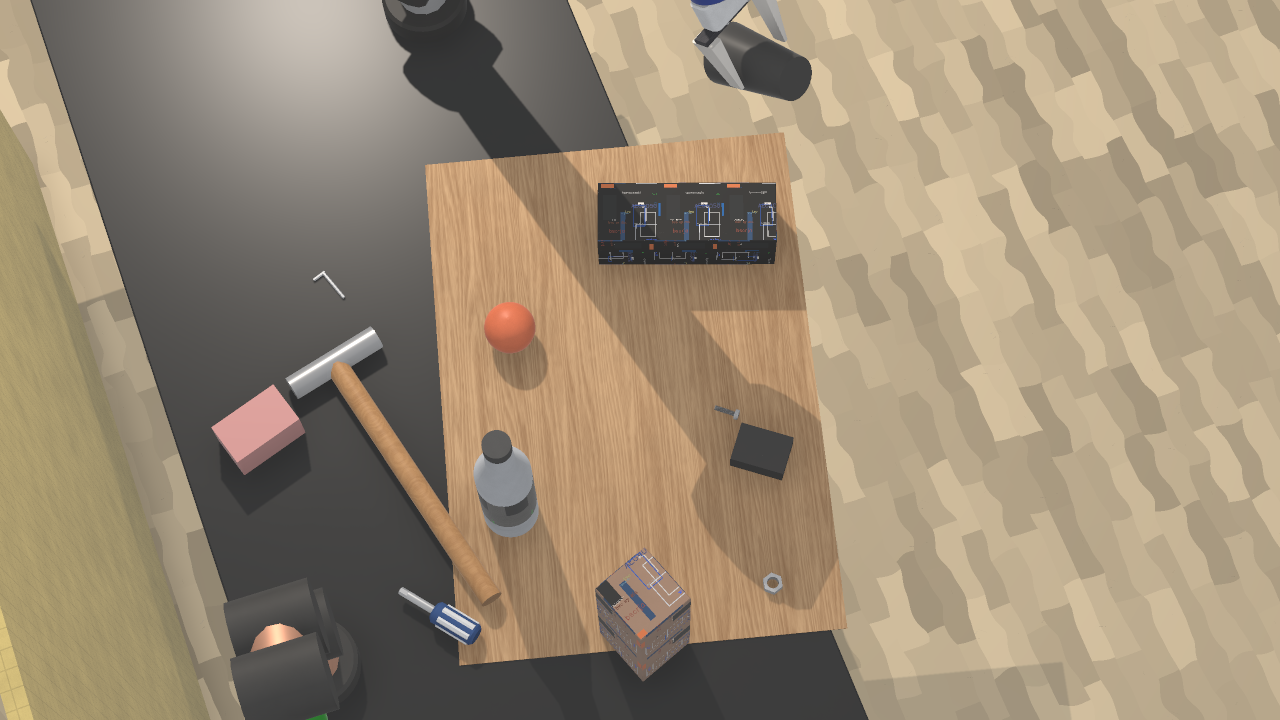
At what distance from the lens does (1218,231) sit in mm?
3422

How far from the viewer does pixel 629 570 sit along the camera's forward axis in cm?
234.5

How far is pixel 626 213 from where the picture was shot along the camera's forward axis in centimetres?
260.7

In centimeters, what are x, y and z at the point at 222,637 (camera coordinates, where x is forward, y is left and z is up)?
(323.2, 57.2, -38.0)

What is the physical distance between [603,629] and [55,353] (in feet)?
2.91

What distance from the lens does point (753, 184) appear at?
261.7cm

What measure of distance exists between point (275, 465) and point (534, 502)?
30.1 cm

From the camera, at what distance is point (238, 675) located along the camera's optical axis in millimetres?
2051

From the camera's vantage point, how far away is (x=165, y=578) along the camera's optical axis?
3262 millimetres

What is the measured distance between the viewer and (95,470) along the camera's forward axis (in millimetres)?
2928

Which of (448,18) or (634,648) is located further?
(448,18)

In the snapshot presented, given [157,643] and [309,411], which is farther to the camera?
[157,643]

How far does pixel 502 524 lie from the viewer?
8.224 feet

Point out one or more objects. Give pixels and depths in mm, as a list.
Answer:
- cup [762,64]: 2438 mm
- hammer [394,452]: 2560 mm

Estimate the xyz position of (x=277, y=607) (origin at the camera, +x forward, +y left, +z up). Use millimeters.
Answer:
(2108, 324, -221)

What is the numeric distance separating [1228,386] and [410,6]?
1335 millimetres

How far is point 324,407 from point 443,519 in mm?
196

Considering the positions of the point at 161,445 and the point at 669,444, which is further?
the point at 161,445
